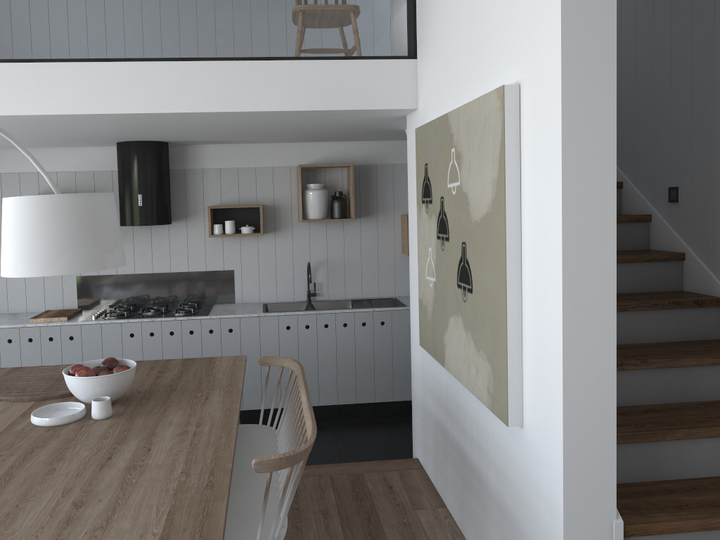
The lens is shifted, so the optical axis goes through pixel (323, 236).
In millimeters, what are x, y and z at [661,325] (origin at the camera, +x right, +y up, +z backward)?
(1548, -409, -2851)

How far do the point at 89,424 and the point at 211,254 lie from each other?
9.75ft

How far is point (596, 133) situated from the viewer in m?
1.89

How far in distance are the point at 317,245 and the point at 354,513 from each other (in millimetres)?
2674

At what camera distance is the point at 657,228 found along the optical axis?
3.33m

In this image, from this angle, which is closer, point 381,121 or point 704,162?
point 704,162

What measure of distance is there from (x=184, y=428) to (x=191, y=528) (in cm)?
78

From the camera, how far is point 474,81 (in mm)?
2638

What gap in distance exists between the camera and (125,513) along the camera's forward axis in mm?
1785

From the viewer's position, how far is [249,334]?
4.94 meters

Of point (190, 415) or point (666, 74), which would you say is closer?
point (190, 415)

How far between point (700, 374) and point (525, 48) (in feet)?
5.16

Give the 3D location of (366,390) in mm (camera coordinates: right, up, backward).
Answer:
(350, -1251, -5051)

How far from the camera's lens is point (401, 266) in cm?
560

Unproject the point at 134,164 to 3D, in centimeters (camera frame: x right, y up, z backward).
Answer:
(-151, 57, -493)

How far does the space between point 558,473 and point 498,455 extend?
546mm

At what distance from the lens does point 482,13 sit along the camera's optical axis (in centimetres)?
252

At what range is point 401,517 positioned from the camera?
10.5 feet

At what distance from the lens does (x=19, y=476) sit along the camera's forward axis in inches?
80.9

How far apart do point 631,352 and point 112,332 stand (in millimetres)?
3683

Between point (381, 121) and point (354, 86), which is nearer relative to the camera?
point (354, 86)

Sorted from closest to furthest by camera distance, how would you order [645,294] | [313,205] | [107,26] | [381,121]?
[645,294] < [107,26] < [381,121] < [313,205]

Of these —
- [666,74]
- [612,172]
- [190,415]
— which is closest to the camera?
[612,172]
